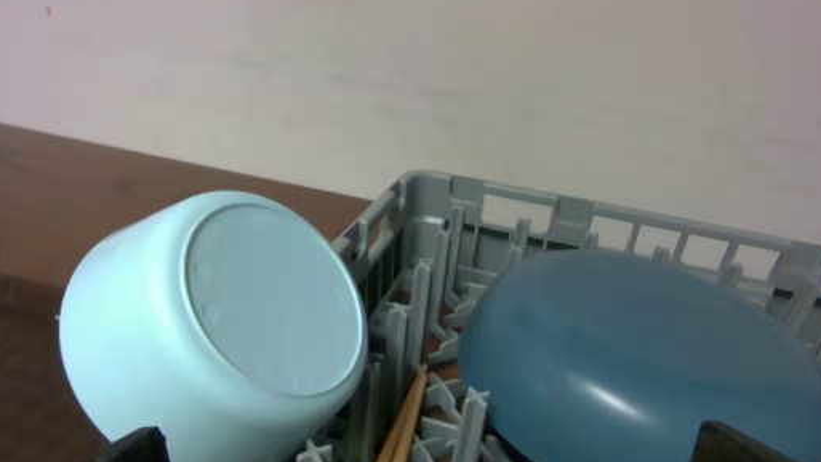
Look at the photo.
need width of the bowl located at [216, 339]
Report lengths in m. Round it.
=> About 0.11 m.
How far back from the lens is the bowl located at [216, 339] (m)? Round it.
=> About 0.17 m.
